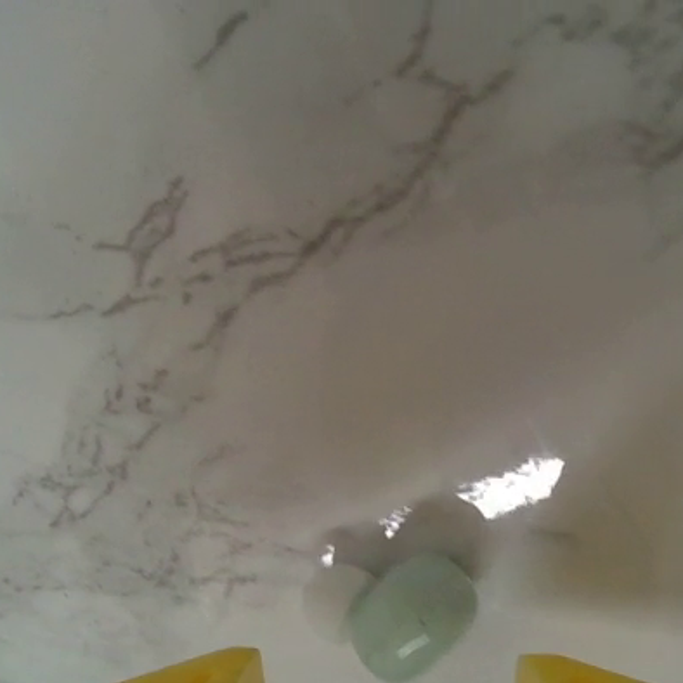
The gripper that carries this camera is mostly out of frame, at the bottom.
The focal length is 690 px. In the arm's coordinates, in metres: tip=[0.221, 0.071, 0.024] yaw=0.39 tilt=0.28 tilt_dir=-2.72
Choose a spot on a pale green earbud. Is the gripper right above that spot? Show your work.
Pale green earbud: at (413, 614)
Going straight down, the gripper lands at: (401, 648)
Gap right in the image ≈ 0.001 m
Gap up in the image ≈ 0.006 m
Image right, in the arm's axes = (cos(yaw), sin(yaw)) = (cos(0.39), sin(0.39)) = (0.925, 0.380)
Image up, in the arm's axes = (-sin(yaw), cos(yaw)) = (-0.380, 0.925)
Move = gap right · image right + gap up · image up = 0.001 · (0.925, 0.380) + 0.006 · (-0.380, 0.925) = (-0.001, 0.006) m
Goal = tip + move = (0.221, 0.071) + (-0.001, 0.006) = (0.220, 0.077) m
Distance to move = √((-0.001)² + 0.006²) = 0.006 m
Lined up (within 0.02 m)? 0.006 < 0.02, so yes
